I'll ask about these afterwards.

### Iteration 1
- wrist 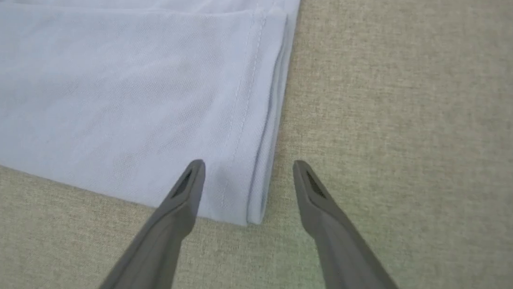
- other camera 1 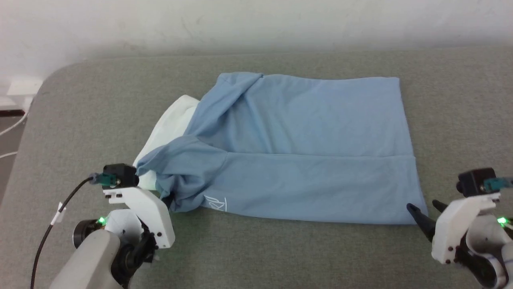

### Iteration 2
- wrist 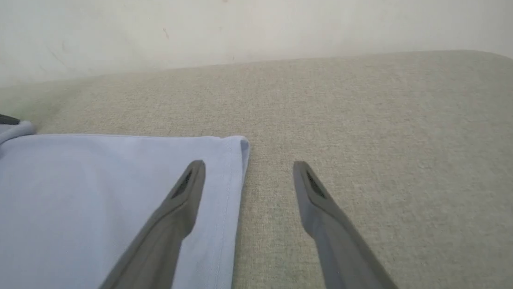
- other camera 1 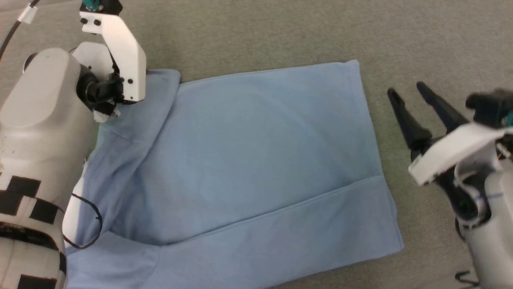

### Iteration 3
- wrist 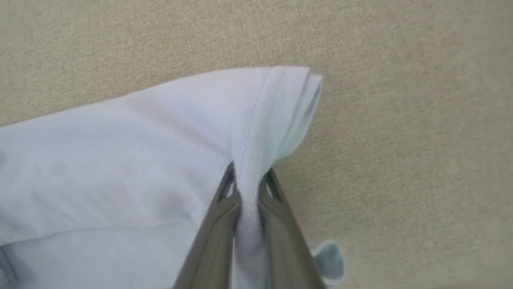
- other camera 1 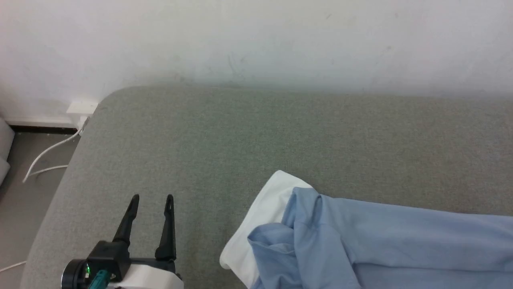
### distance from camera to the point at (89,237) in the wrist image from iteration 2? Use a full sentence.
The point at (89,237) in the wrist image from iteration 2 is at a depth of 17.6 centimetres.

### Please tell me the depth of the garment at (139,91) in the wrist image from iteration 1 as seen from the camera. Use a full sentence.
The estimated depth of the garment at (139,91) in the wrist image from iteration 1 from the camera is 13.2 centimetres.

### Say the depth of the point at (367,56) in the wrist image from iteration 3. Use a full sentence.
By my estimate, the point at (367,56) in the wrist image from iteration 3 is 17.0 centimetres from the camera.

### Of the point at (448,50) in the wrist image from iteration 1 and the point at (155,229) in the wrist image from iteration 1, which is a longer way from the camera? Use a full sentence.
In terms of distance to the camera, between the point at (448,50) in the wrist image from iteration 1 and the point at (155,229) in the wrist image from iteration 1 the larger belongs to the point at (448,50) in the wrist image from iteration 1.

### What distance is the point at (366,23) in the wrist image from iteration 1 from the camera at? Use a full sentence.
The depth at the point at (366,23) in the wrist image from iteration 1 is 13.4 centimetres.

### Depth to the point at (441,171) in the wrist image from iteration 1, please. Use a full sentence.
The point at (441,171) in the wrist image from iteration 1 appears at a camera distance of 11.7 centimetres.

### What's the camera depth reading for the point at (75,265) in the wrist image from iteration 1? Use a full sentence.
The point at (75,265) in the wrist image from iteration 1 sits 13.1 centimetres from the camera.

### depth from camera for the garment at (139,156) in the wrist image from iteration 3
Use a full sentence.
The garment at (139,156) in the wrist image from iteration 3 appears at a camera distance of 17.5 centimetres.

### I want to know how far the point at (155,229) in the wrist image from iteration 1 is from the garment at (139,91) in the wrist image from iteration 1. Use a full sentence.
The segment joining the point at (155,229) in the wrist image from iteration 1 and the garment at (139,91) in the wrist image from iteration 1 has a length of 9.3 centimetres.

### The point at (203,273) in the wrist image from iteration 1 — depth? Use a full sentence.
The depth of the point at (203,273) in the wrist image from iteration 1 is 12.5 centimetres.

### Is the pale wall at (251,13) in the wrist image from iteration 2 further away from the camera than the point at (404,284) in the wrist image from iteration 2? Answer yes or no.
Yes.

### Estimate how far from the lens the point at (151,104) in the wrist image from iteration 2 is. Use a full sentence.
From where the picture was taken, the point at (151,104) in the wrist image from iteration 2 is about 28.0 centimetres away.

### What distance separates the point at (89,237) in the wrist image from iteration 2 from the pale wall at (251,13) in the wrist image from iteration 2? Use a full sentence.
The distance separating the point at (89,237) in the wrist image from iteration 2 and the pale wall at (251,13) in the wrist image from iteration 2 is roughly 40.7 centimetres.

